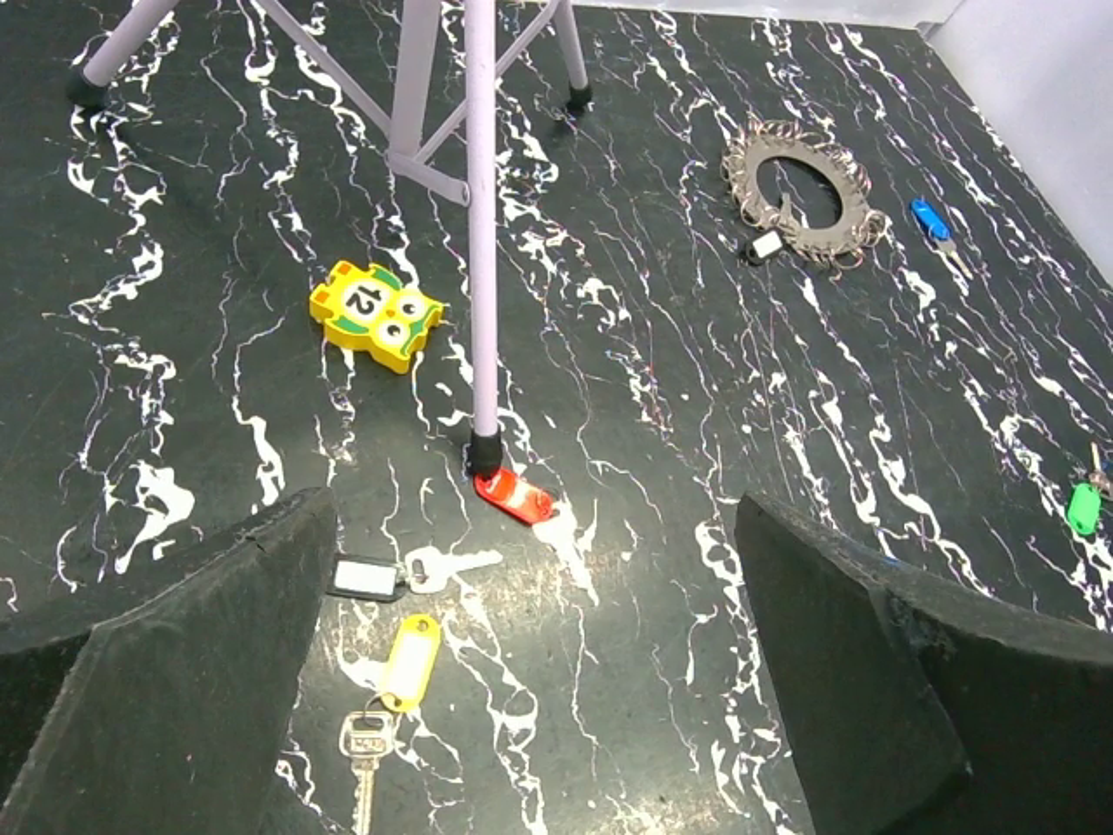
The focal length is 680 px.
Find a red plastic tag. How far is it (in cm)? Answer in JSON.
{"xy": [512, 494], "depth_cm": 40.1}
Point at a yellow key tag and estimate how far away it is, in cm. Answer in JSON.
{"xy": [419, 634], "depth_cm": 35.3}
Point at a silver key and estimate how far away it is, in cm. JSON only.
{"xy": [430, 566], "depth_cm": 37.1}
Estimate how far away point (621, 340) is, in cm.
47.9
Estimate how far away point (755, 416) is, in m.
0.483
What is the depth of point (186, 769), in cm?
9.2
